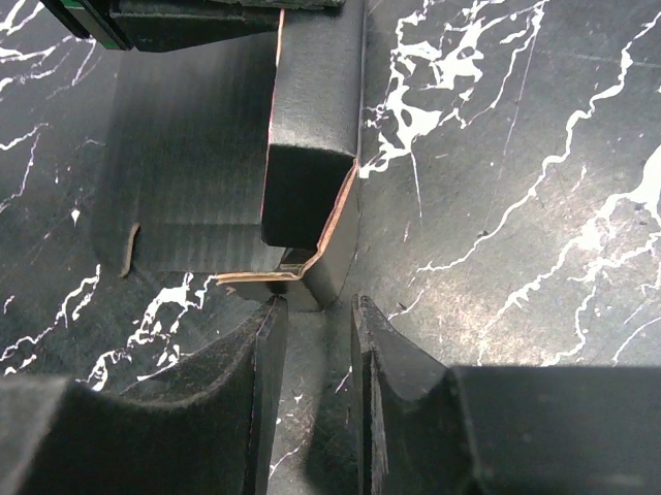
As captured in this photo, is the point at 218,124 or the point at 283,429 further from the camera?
the point at 218,124

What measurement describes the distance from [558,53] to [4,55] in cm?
30.8

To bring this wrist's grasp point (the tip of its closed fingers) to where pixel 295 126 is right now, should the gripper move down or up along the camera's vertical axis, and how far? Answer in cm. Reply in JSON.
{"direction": "up", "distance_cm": 5.2}

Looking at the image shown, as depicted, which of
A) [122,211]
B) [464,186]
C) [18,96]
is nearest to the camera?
[464,186]

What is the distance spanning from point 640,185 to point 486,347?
9.1 centimetres

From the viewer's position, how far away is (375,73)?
216 millimetres

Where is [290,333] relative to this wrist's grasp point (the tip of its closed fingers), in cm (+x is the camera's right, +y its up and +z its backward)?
(-1.2, -1.7, -4.0)

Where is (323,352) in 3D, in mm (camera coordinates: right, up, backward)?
(-3, -43, -184)

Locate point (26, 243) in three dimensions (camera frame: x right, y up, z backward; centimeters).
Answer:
(-15.5, 0.2, -22.9)

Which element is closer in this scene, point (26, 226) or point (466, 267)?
point (466, 267)

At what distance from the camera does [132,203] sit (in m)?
0.223

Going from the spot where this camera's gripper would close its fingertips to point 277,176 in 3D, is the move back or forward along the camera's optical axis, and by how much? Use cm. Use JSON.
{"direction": "back", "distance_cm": 2.4}

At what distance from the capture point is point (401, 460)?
0.057 m

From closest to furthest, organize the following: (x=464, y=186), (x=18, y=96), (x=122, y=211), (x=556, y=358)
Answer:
1. (x=556, y=358)
2. (x=464, y=186)
3. (x=122, y=211)
4. (x=18, y=96)

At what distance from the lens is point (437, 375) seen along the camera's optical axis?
7.9cm

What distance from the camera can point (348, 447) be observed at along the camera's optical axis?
17.2cm

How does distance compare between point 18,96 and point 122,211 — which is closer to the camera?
point 122,211

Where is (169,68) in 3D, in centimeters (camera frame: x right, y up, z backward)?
(-8.6, 9.6, -24.2)

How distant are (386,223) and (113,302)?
0.432ft

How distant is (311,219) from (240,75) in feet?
0.433

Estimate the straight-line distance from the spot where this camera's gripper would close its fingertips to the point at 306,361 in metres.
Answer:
0.045

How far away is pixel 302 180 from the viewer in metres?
0.126

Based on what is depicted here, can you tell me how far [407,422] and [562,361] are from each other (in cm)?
14.4

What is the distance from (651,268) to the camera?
6.62 inches

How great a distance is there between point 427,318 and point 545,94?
113mm

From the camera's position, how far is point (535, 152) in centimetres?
19.0

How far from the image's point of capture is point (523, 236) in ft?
0.594
